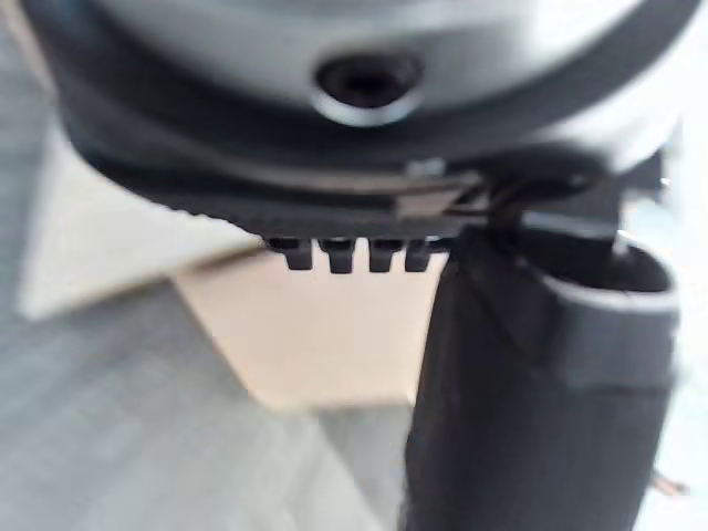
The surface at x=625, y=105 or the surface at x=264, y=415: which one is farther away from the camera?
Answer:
The surface at x=264, y=415.
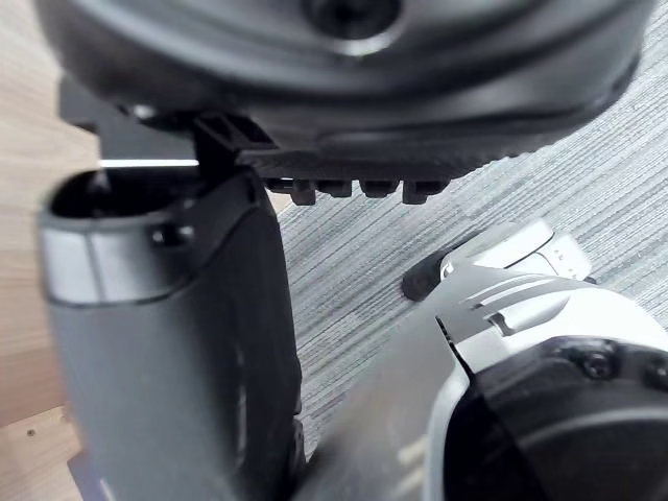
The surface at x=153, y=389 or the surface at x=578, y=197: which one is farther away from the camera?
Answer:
The surface at x=578, y=197.
